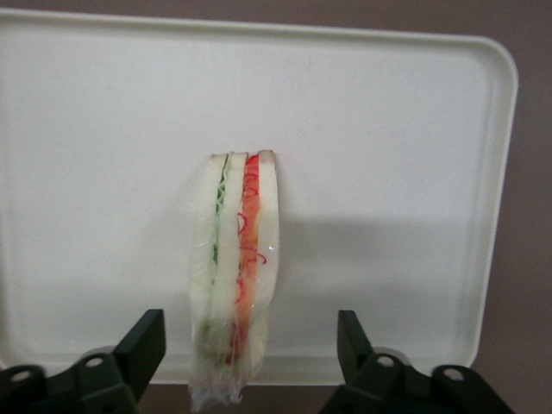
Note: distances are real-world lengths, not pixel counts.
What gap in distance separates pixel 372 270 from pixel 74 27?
274mm

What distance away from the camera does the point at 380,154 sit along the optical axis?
248 millimetres

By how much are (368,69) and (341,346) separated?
189 mm

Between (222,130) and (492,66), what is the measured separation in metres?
0.200

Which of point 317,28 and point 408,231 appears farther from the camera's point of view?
point 408,231

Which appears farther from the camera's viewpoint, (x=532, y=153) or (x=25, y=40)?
(x=532, y=153)

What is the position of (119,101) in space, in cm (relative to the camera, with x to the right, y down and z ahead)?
(-11.2, -7.8, 23.4)

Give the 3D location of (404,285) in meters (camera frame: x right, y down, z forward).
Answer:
(0.100, 0.059, 0.266)

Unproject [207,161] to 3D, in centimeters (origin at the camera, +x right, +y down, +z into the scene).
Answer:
(-5.2, -3.6, 24.4)

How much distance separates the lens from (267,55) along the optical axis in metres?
0.233

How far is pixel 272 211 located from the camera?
0.645 ft

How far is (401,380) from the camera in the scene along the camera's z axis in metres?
0.101

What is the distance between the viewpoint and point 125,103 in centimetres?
23.5

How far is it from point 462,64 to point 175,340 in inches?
11.84

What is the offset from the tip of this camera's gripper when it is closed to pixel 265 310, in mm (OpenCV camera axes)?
(5, 2, 20)

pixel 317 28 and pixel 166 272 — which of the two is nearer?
pixel 317 28

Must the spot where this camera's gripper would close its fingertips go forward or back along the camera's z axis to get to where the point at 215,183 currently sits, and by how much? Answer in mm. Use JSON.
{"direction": "forward", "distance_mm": 46}

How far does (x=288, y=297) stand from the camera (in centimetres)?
26.4

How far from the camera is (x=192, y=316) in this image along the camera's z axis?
0.180 m

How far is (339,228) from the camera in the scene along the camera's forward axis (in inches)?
10.10

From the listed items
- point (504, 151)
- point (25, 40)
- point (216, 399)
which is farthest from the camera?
point (504, 151)

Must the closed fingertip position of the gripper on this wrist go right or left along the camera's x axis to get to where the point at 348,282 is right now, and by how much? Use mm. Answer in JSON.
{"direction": "right", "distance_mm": 68}

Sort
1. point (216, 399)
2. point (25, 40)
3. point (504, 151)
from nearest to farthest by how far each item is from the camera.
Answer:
point (216, 399) → point (25, 40) → point (504, 151)

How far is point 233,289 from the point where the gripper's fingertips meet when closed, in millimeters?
23

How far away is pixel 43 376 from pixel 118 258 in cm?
15.7

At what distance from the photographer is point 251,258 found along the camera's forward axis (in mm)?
185

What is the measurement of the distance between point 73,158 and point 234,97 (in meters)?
0.124
